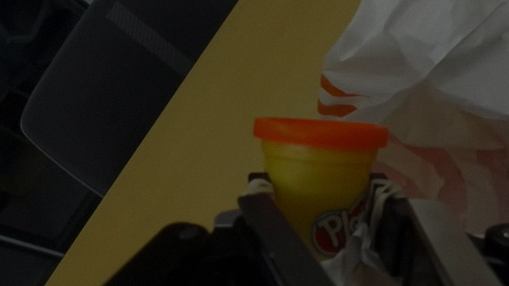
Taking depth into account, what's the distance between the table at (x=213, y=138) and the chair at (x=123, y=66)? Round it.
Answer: 32 centimetres.
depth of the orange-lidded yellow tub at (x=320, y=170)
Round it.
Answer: 15 centimetres.
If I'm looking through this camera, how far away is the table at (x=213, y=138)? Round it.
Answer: 59 centimetres.
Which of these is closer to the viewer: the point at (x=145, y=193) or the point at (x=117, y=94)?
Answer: The point at (x=145, y=193).
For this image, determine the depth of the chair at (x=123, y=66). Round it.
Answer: 80 centimetres.
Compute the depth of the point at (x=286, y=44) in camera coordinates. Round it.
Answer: 59 centimetres.
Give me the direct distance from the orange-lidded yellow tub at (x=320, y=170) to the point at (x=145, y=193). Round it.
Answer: 52 centimetres.
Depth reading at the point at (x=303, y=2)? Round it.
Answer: 62 centimetres.
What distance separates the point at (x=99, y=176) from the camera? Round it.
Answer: 77 centimetres.
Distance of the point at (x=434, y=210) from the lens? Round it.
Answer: 13 centimetres.
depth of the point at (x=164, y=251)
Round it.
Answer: 11 centimetres.
